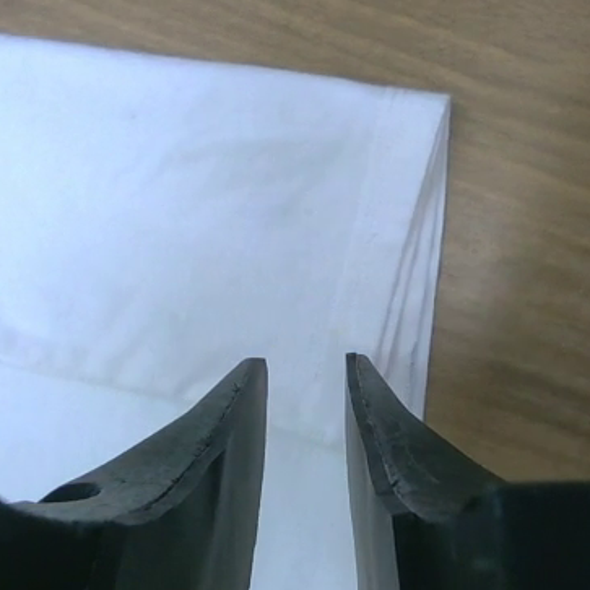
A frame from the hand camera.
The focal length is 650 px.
Operator: A card covers exactly one half of the image, left or right. Which half must it be if the part of the cloth at (57, 233) is showing?
Robot: Right
Operator: Gust hitting the cloth at (57, 233) on its outward-facing side: would it move right or left in the photo?
Robot: Right
